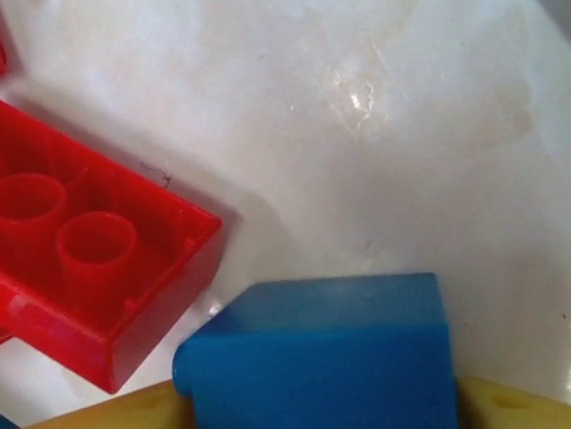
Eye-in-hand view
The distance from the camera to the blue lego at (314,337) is 2.8 inches.
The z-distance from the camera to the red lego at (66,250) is 3.3 inches.
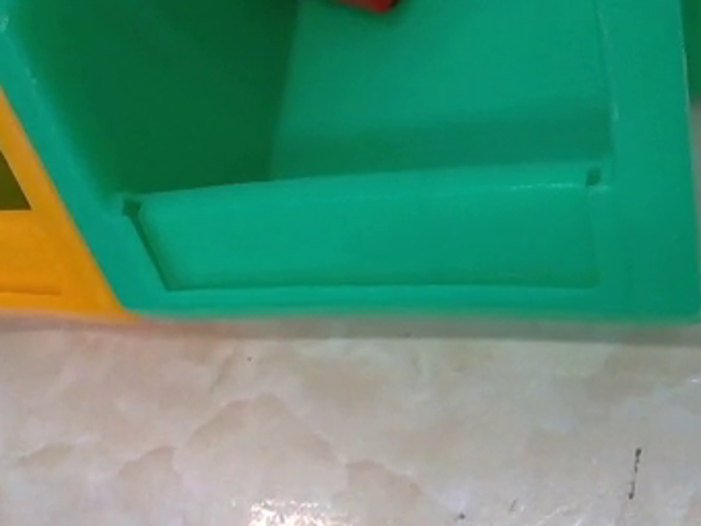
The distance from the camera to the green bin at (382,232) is 5.6 inches.
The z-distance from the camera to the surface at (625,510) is 5.7 inches.
